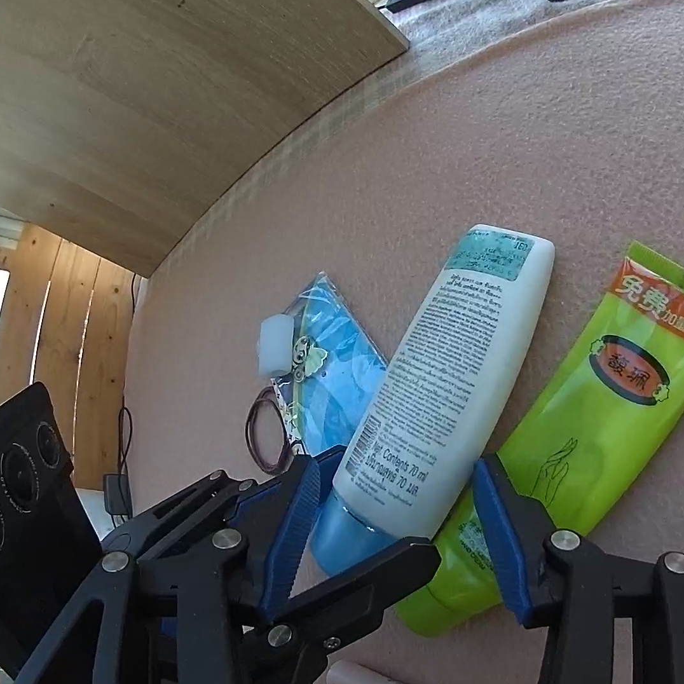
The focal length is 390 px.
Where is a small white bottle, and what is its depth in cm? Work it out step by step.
Location: (432, 414)
Opposite edges: (383, 379), (490, 434)
Span in pixels = √((490 − 383)² + (434 − 379)²) = 120 px
Physical span ≈ 4.1 cm
Depth = focal length × physical span ÷ span in pixels = 390 × 4.1 ÷ 120 = 13.3 cm
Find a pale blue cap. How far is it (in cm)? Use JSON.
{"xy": [344, 540], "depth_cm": 12.9}
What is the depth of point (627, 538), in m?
0.100
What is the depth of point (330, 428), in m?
0.177
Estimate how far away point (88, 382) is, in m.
0.523
